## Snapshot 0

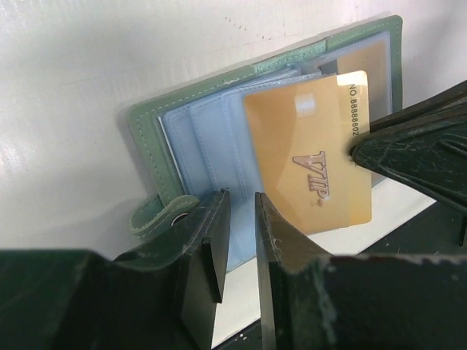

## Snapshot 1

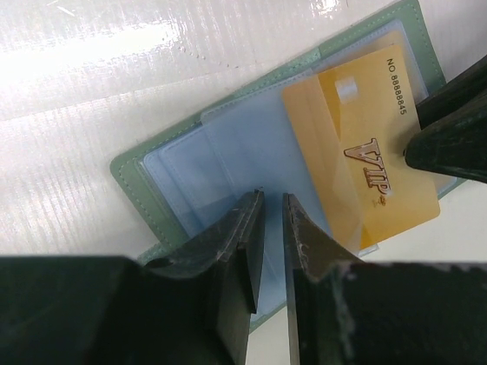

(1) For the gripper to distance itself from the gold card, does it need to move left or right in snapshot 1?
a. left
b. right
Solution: a
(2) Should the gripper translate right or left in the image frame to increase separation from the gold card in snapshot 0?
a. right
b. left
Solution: b
